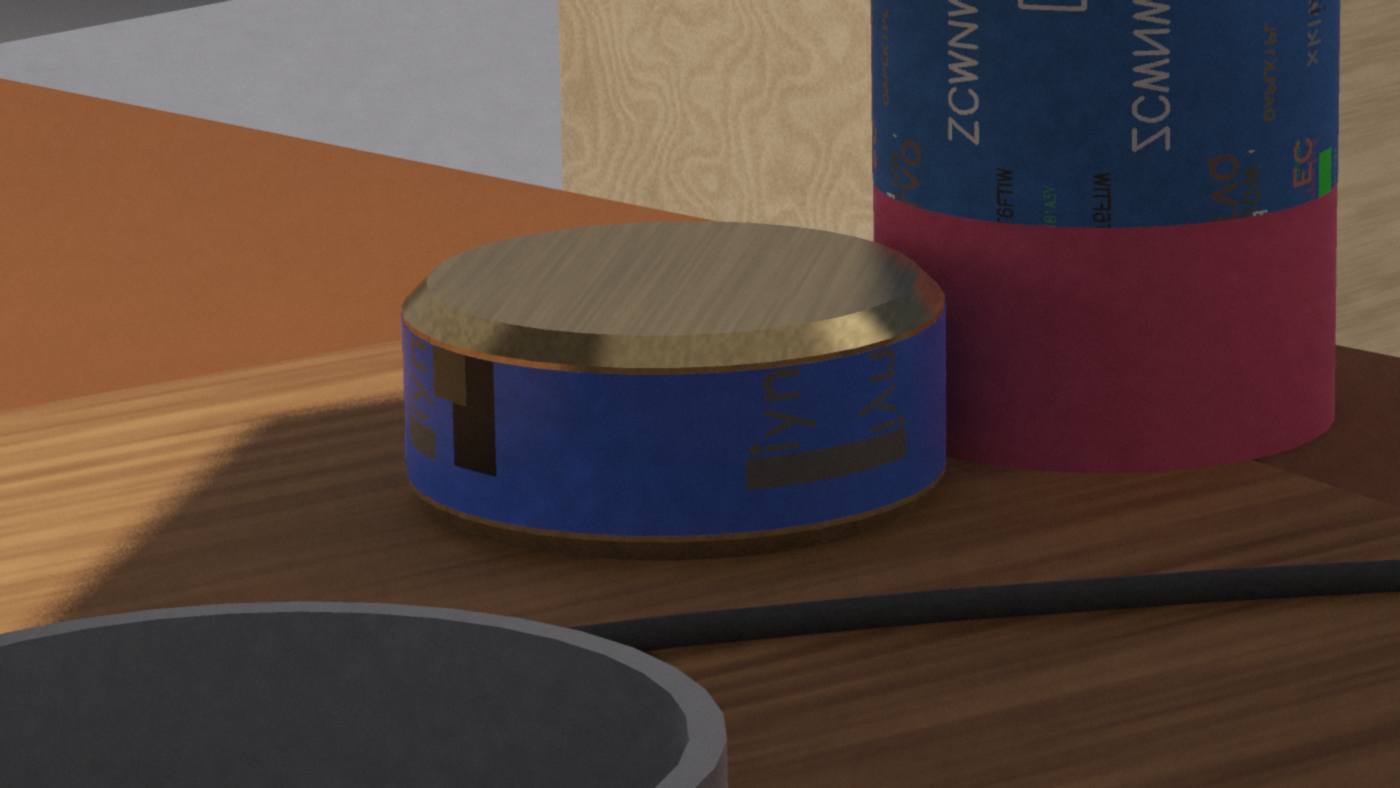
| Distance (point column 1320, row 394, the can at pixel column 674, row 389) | 12.7cm |
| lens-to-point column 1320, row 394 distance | 87.3cm |
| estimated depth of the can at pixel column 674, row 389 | 80.1cm |
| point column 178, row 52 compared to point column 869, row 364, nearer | Point column 869, row 364 |
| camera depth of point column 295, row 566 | 81.2cm |
